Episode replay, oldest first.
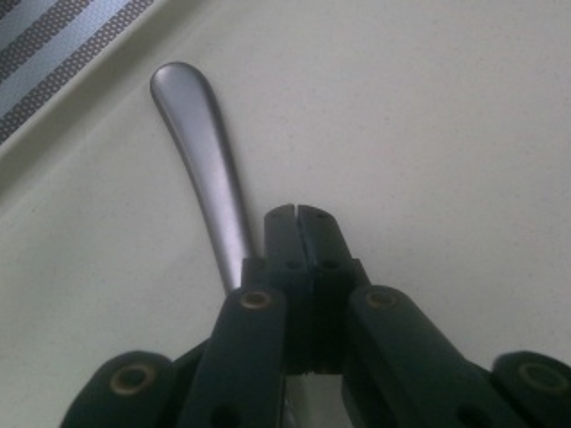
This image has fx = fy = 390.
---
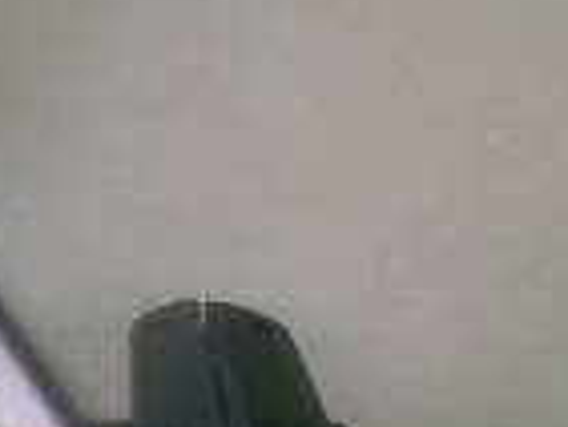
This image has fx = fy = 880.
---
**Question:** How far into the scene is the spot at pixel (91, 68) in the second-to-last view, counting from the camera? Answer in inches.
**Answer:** 4.5 inches

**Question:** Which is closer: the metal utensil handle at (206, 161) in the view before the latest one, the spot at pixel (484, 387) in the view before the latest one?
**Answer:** The spot at pixel (484, 387) in the view before the latest one

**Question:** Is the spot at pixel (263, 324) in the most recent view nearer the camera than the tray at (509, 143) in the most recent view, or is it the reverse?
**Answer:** The spot at pixel (263, 324) in the most recent view

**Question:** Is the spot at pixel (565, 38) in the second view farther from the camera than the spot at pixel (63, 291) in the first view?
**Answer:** Yes

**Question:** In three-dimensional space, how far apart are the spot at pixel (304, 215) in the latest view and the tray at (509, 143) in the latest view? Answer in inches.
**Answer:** 1.2 inches

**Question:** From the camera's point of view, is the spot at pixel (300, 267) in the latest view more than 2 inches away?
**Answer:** Yes

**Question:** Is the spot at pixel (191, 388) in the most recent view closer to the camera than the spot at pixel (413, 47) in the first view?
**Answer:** Yes

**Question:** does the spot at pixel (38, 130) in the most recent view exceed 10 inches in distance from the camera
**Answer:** No

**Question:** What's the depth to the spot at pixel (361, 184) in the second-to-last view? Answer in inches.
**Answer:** 4.7 inches

